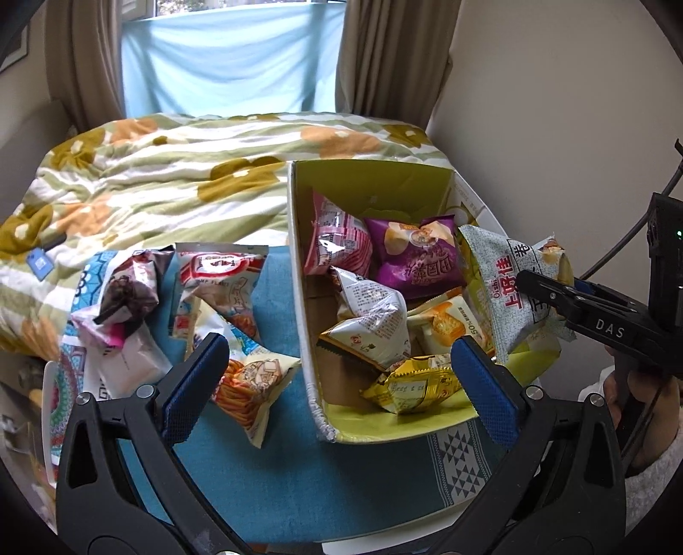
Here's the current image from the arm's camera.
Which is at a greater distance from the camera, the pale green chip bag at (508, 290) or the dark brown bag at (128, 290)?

the dark brown bag

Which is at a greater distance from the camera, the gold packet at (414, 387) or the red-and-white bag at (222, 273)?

the red-and-white bag

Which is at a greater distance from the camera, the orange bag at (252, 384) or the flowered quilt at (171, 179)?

the flowered quilt

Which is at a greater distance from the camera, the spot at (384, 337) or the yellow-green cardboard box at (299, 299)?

the spot at (384, 337)

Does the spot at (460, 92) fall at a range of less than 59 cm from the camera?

no

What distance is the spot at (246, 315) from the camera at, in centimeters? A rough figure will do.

about 29 cm

